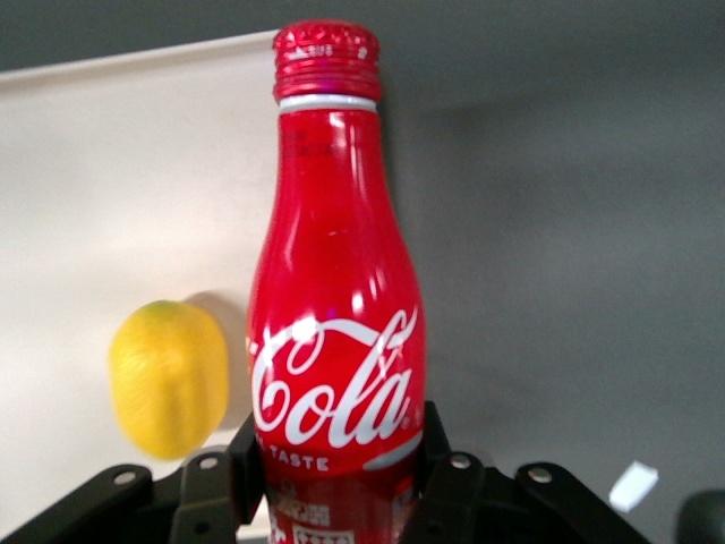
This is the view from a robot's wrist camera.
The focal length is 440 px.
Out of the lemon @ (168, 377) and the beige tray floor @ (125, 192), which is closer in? the lemon
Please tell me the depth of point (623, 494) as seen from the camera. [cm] about 26.0 cm
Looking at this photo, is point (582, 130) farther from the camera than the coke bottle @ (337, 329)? yes
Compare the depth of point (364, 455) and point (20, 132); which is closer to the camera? point (364, 455)
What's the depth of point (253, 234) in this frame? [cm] about 22.9 cm
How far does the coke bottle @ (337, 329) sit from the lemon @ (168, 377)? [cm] about 12.5 cm
